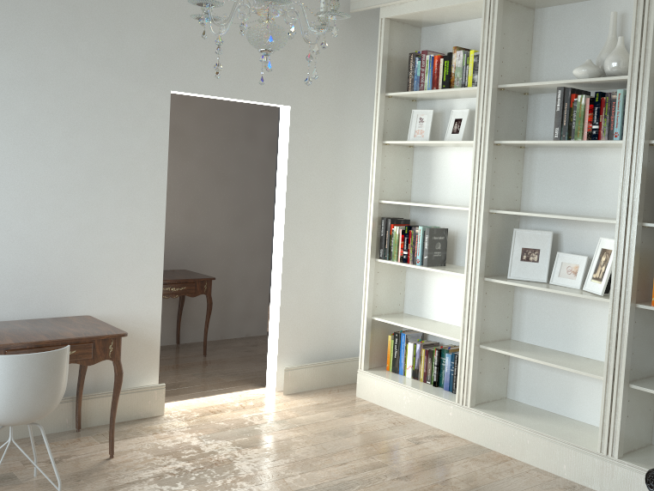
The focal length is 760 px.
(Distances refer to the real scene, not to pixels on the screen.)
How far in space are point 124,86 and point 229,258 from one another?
2706 millimetres

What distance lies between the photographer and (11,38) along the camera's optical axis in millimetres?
4070

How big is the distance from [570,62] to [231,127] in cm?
331

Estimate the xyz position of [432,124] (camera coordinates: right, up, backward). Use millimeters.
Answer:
(738, 846, -5309)

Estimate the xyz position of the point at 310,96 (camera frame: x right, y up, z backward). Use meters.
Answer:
(-0.12, 1.05, -5.32)

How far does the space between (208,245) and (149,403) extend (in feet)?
7.60

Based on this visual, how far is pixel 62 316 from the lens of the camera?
440 centimetres

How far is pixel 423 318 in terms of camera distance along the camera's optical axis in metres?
5.39

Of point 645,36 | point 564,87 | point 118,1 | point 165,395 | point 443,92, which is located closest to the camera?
point 645,36

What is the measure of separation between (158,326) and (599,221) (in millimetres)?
2690

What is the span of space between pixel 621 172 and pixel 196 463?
264cm

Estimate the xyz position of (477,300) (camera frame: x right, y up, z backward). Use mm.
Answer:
(897, -324, -4521)

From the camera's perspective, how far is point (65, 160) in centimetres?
432

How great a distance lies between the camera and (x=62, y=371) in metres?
3.41

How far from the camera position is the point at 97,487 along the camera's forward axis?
144 inches

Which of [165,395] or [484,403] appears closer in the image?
[484,403]

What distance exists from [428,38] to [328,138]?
3.28 feet

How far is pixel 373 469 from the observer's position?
4.05m

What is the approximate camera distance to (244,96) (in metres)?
4.99

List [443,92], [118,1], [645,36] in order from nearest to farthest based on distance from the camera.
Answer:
[645,36] → [118,1] → [443,92]

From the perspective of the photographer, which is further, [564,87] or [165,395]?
[165,395]

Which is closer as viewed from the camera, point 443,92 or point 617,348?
point 617,348

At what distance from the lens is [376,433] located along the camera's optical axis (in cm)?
462
